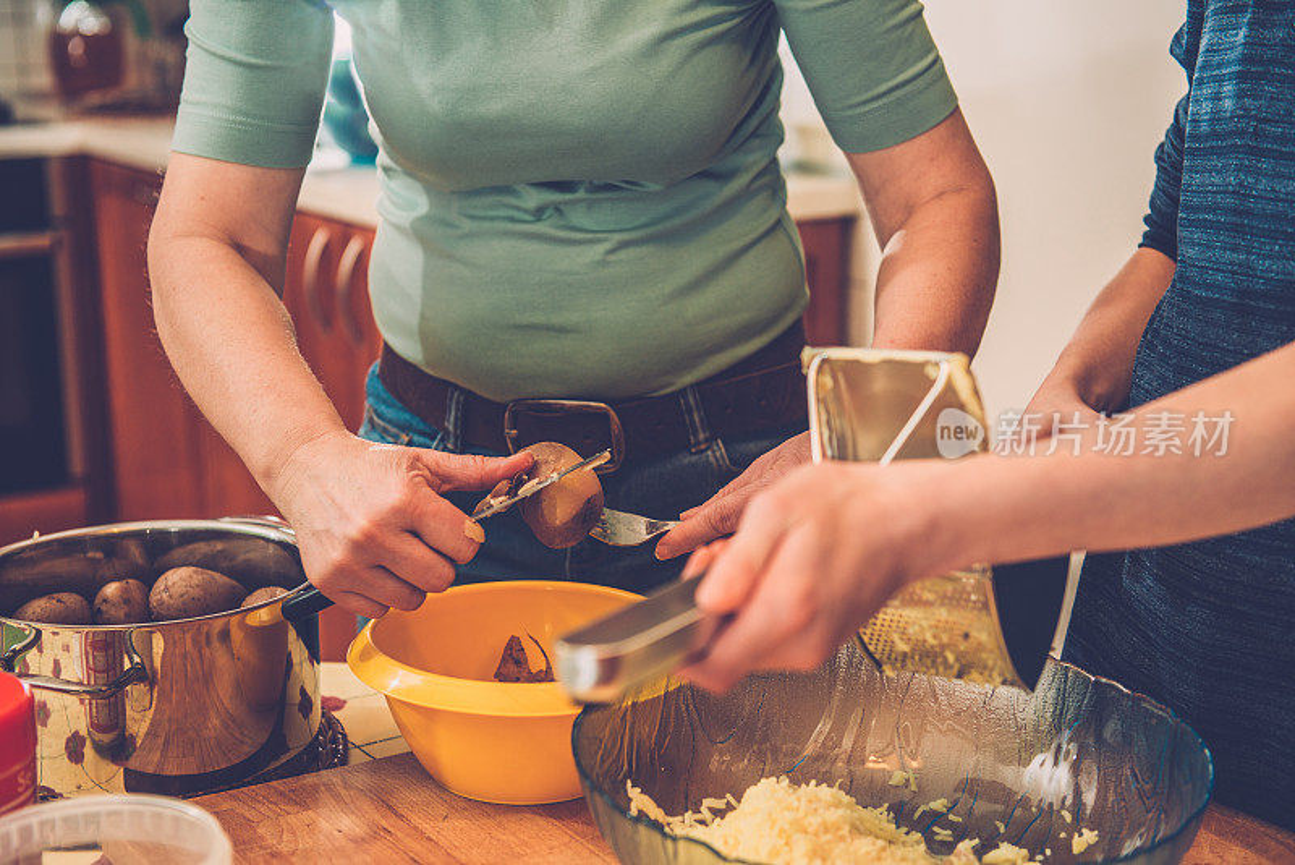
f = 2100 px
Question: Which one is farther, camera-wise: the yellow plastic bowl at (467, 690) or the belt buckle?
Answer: The belt buckle

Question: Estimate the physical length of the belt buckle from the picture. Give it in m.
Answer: 0.09 m

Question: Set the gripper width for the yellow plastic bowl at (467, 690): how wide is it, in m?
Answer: 0.16 m

